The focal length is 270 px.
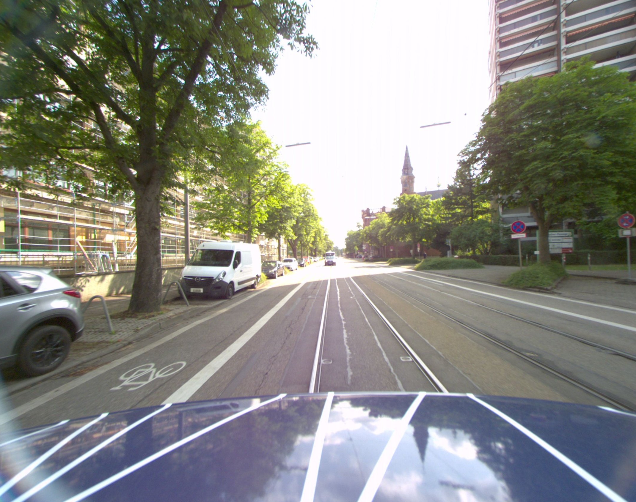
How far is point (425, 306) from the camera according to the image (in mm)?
8679

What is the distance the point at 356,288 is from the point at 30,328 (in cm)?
1177

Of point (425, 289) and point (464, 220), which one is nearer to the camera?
point (425, 289)

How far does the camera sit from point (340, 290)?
44.6ft

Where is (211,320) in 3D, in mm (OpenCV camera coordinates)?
(-3061, 2043, 8006)

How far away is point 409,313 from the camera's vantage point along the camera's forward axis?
765 cm

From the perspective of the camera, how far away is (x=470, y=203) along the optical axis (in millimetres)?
33888

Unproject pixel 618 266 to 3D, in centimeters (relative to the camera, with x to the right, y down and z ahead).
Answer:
(2149, 114, 1822)

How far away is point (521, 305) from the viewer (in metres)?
8.35

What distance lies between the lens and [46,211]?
18224 mm

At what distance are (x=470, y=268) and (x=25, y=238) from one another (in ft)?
101

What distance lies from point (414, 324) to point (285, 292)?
775cm

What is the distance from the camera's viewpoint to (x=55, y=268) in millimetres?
18520

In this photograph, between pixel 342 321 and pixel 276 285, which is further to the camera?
pixel 276 285

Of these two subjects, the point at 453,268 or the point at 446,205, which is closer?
the point at 453,268

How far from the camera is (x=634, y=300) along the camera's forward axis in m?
8.25

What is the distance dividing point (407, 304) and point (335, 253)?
33.4 m

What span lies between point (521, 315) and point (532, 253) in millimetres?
22746

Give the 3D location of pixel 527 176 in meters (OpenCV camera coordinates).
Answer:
(11.84, -4.18, 14.73)

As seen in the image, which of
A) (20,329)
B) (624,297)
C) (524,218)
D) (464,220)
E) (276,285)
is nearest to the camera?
(20,329)

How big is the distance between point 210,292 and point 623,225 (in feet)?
90.8

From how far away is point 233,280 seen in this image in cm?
1151

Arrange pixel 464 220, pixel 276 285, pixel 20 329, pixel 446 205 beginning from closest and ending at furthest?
1. pixel 20 329
2. pixel 276 285
3. pixel 464 220
4. pixel 446 205
